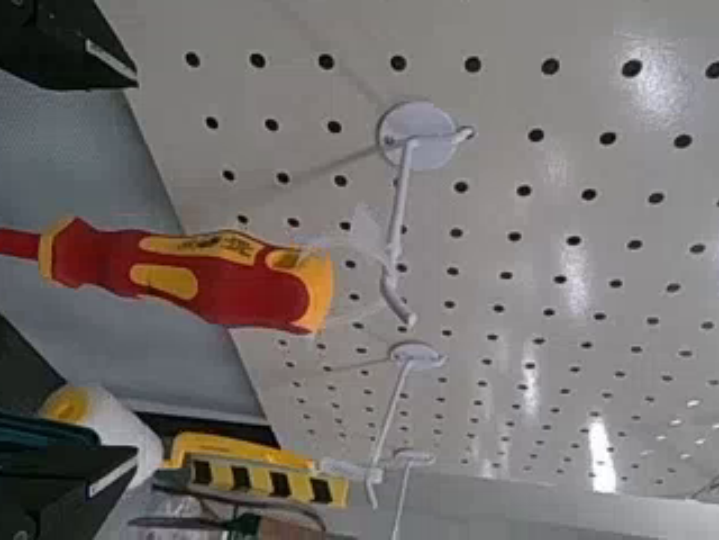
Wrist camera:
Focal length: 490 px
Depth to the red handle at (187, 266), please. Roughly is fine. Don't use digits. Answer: sixteen centimetres
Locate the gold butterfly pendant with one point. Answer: not in the image
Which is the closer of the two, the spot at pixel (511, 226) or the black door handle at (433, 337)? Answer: not found
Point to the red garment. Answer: can't see any red garment
